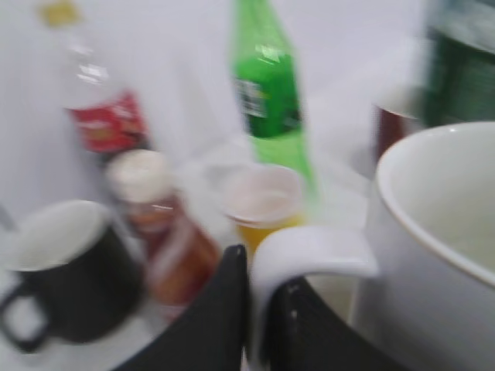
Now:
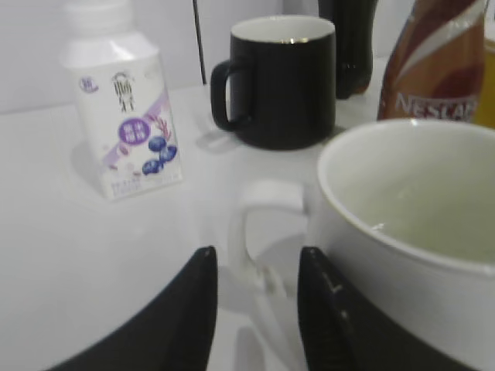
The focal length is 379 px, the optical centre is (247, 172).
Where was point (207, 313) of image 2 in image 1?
on the gripper
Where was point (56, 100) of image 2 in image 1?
out of view
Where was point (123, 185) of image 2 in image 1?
out of view
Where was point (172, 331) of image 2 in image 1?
on the gripper
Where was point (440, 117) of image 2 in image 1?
hidden
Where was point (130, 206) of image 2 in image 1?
out of view
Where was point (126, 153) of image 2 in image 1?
out of view
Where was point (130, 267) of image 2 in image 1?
out of view
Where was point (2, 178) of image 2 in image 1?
out of view
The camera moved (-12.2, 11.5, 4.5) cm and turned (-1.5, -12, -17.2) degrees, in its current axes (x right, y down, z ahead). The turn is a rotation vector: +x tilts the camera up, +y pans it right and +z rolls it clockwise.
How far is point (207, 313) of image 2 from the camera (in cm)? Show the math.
In image 1: it moves with the camera, so can't triangulate
Depth ~ 10.1 cm
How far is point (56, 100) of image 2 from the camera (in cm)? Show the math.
In image 1: out of view, so can't triangulate
Depth ~ 39.8 cm
